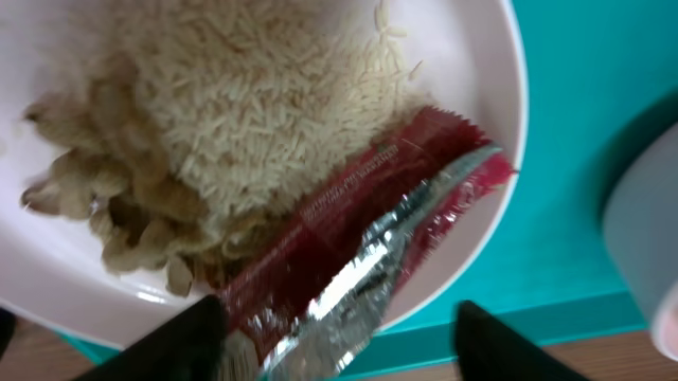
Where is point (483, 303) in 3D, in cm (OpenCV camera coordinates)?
(7.7, 6.0, 18.4)

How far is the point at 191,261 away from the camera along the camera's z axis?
5.06 inches

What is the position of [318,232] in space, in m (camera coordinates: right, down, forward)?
(-0.006, 0.011, 0.096)

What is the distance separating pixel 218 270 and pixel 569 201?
145 millimetres

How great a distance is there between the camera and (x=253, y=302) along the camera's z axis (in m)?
0.100

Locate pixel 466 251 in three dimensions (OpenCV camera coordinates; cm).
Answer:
(4.8, 2.3, 13.0)

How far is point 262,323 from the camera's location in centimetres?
9.7

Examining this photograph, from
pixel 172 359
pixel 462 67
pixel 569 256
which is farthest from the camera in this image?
pixel 569 256

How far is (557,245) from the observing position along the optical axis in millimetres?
160

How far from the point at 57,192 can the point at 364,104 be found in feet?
0.342

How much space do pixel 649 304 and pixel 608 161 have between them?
0.053m

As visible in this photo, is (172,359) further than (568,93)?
No

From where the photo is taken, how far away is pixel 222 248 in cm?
11.1

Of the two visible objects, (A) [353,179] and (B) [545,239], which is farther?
(B) [545,239]

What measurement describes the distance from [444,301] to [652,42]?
135 millimetres

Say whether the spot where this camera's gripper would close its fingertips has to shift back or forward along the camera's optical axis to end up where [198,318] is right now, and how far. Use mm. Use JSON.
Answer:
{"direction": "back", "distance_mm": 17}

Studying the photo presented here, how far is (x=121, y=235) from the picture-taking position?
10.4 cm

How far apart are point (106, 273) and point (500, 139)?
156 millimetres

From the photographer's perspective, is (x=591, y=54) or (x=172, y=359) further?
(x=591, y=54)

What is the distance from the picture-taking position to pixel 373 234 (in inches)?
3.53

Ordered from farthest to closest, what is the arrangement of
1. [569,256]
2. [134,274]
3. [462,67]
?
[569,256], [134,274], [462,67]

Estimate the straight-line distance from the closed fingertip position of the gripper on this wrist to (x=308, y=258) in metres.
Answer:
0.017

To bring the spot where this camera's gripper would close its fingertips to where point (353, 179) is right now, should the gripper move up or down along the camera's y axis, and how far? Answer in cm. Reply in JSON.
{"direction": "up", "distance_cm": 3.7}

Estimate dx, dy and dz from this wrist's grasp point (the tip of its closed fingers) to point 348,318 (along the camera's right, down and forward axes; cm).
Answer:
(0.3, 0.3, 0.3)

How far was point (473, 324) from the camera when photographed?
0.081m

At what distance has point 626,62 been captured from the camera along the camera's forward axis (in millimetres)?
110
